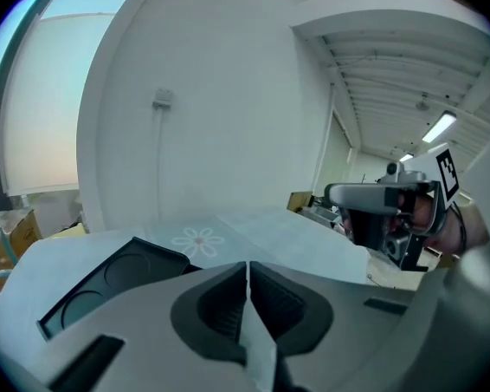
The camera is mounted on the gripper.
Prompt: Next: point (151, 140) or point (364, 146), which is closer to the camera?
Response: point (151, 140)

Prompt: Is point (363, 163) nearer to the point the photo was taken from than point (174, 131)?
Response: no

Prompt: Work out how far point (314, 86) is from the camera's viewpoint. (Unit: inches)
Response: 44 inches

Prompt: In this picture, how far from the camera is point (141, 196), in inches?
Response: 22 inches

Prompt: Point (174, 131) is how far from point (363, 163), in inches?
Response: 218 inches

